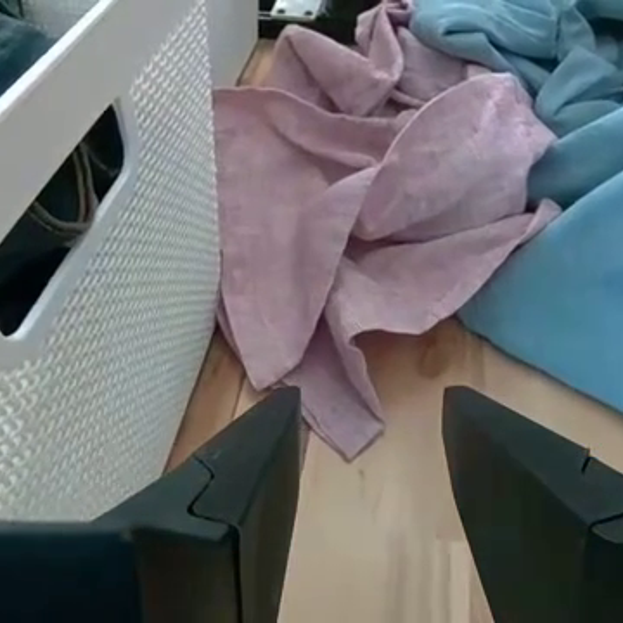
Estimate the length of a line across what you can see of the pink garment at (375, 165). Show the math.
Actual span ~ 24.0 cm
Opposite edges: (232, 343), (460, 62)
Span in pixels = sqrt((460 - 232)**2 + (343 - 62)**2) = 362 px
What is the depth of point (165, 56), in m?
0.20
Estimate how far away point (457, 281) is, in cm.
30.2
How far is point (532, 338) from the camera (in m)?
0.32
